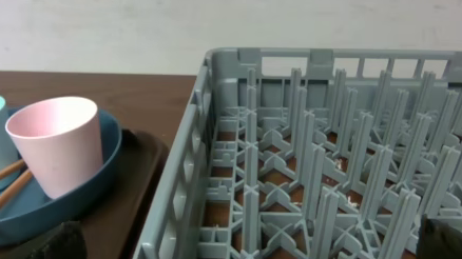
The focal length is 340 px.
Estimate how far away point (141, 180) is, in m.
0.360
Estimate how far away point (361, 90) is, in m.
0.439
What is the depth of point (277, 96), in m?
0.450
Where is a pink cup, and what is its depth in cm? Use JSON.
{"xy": [49, 117], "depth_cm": 33.1}
